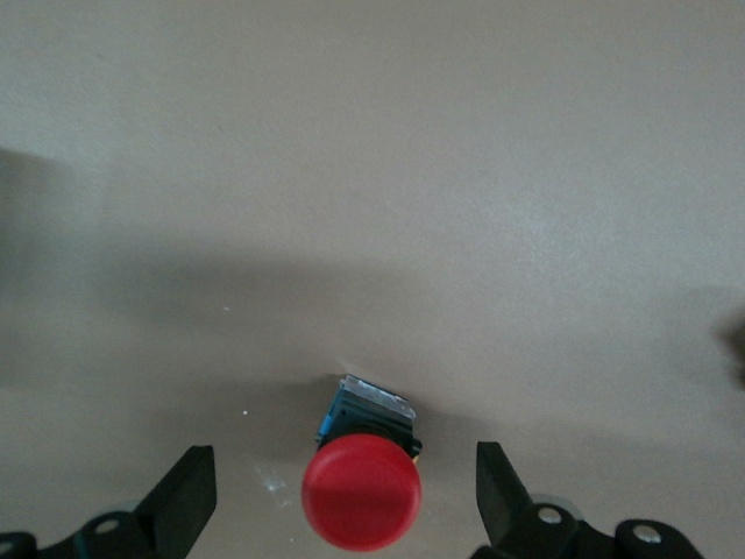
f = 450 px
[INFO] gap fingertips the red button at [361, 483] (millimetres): 13
